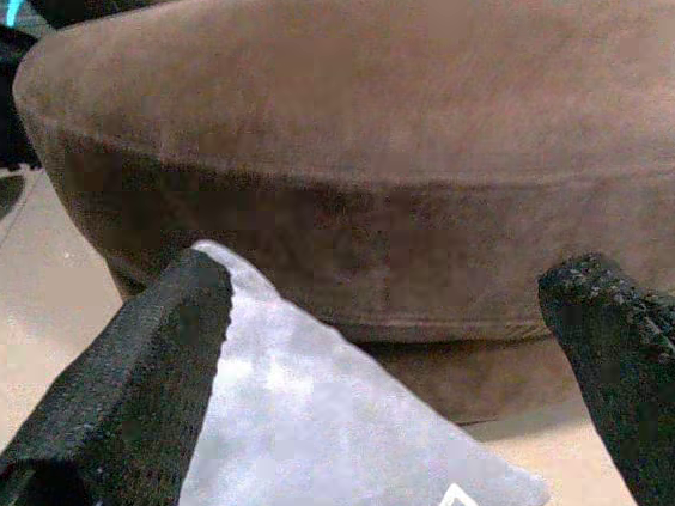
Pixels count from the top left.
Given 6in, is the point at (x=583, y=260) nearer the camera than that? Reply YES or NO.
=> YES
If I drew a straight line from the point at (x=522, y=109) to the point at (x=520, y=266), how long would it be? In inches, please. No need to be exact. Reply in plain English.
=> Roughly 4in in a straight line.
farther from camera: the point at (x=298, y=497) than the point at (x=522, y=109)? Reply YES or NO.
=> NO
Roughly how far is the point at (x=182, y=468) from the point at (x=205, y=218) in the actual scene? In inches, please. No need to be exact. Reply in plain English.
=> 11in
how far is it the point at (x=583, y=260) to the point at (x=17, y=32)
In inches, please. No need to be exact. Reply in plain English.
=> It comes to 57in.
